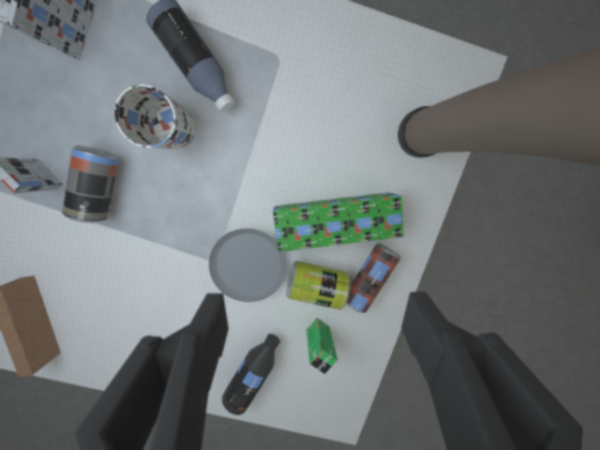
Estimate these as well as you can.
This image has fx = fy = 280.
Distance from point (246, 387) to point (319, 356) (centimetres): 18
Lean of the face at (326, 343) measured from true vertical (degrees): 0
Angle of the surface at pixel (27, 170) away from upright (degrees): 0
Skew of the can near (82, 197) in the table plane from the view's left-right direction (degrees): 73
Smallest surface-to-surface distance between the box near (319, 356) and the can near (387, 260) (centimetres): 7
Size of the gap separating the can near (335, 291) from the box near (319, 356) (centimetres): 5
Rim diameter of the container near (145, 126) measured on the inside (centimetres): 8
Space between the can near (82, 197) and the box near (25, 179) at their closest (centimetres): 4
